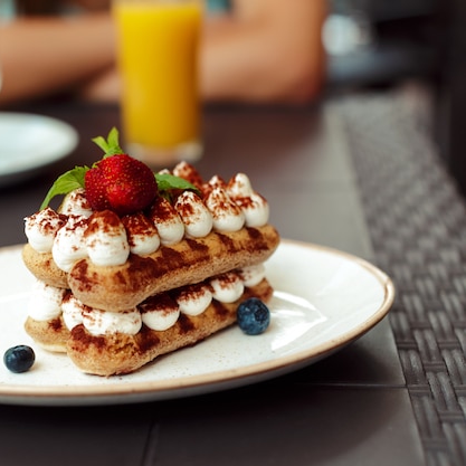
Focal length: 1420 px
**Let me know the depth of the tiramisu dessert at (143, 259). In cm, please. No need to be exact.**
Around 59 cm.

